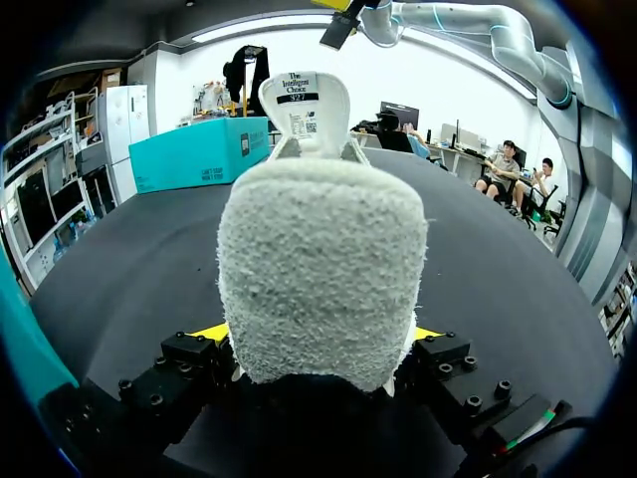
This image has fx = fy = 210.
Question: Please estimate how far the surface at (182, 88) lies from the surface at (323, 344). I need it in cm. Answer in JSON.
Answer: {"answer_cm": 410.2}

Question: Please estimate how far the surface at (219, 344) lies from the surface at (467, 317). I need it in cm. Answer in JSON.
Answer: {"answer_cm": 17.8}

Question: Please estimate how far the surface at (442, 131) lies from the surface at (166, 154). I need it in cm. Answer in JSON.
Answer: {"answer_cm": 359.4}

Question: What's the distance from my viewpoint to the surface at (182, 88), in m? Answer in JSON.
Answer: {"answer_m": 2.239}

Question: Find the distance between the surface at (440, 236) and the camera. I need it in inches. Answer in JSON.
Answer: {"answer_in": 9.5}

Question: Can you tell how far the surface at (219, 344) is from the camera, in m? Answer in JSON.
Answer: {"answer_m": 0.072}

